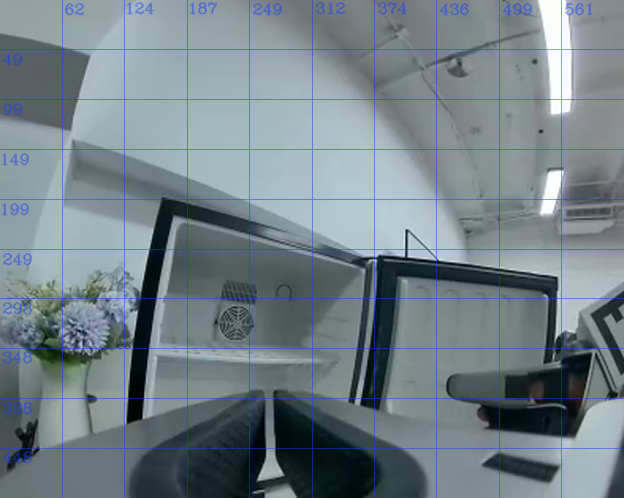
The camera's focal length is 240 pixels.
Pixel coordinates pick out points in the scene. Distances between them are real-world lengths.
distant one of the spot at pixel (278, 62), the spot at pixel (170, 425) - the spot at pixel (278, 62)
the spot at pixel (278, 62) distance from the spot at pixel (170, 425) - 1.393 m
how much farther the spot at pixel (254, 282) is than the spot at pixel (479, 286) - 0.124 m
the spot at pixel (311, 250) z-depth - 0.398 m
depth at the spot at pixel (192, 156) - 0.665 m
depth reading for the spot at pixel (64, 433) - 0.147 m
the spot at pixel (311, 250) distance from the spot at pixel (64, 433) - 0.459 m
